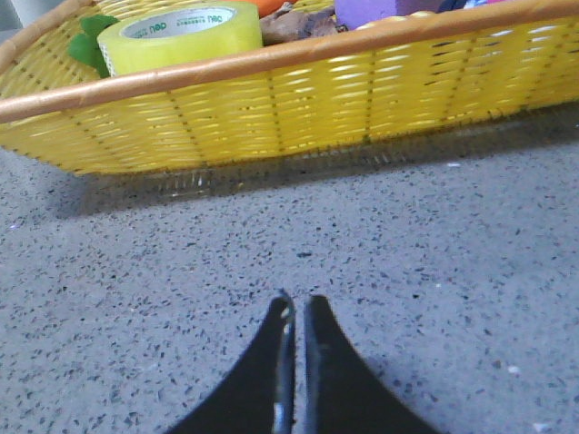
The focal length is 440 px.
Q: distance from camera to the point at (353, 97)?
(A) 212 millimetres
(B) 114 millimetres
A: (A) 212 millimetres
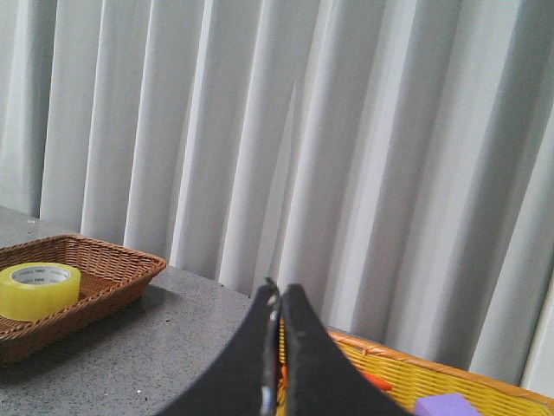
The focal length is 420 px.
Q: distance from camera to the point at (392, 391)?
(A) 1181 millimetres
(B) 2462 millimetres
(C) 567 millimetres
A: (C) 567 millimetres
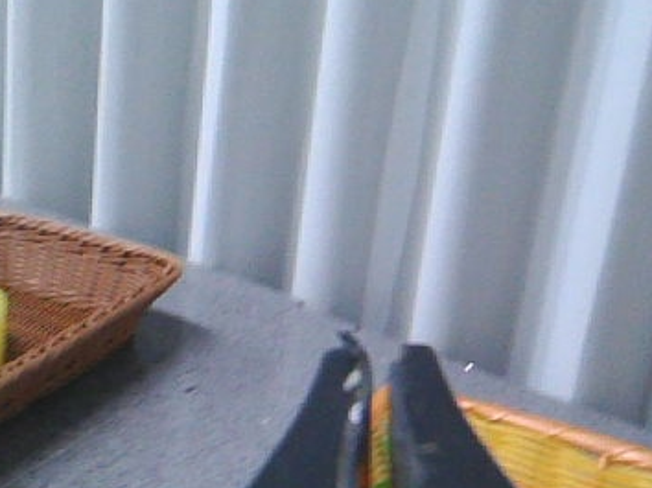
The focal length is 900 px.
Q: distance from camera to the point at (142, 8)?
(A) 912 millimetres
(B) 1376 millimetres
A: (A) 912 millimetres
